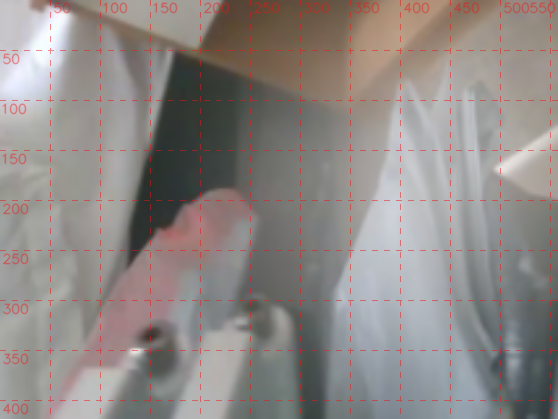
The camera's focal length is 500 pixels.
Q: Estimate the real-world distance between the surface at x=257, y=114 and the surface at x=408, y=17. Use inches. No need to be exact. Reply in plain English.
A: They're about 11 inches apart.
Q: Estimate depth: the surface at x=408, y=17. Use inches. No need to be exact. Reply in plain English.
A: Close to 23 inches.
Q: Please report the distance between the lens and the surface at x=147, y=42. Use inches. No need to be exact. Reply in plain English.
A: About 26 inches from the camera.
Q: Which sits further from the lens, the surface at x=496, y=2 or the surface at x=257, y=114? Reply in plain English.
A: The farther one is the surface at x=257, y=114.
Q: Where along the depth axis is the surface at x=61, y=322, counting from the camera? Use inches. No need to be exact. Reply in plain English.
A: 20 inches.
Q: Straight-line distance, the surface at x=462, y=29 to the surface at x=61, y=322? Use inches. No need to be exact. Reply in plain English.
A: It comes to 19 inches.
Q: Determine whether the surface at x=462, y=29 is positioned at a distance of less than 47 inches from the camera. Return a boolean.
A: true
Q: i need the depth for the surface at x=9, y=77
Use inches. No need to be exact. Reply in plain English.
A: The camera is 23 inches from the surface at x=9, y=77.
